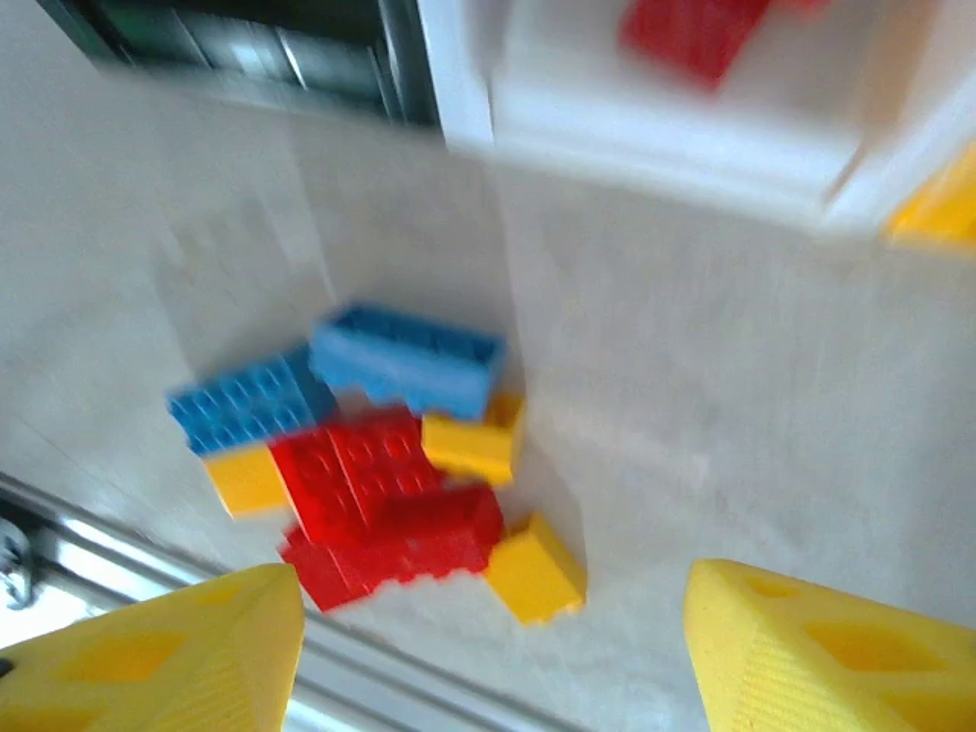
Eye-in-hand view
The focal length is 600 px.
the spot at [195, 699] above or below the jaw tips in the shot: below
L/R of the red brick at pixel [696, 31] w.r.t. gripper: right
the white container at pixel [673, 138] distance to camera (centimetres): 15
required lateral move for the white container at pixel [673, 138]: right
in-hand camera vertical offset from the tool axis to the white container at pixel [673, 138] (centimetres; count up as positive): +6
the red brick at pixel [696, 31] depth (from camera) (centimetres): 16
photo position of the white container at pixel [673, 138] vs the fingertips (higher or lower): higher
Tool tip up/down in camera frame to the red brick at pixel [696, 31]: up
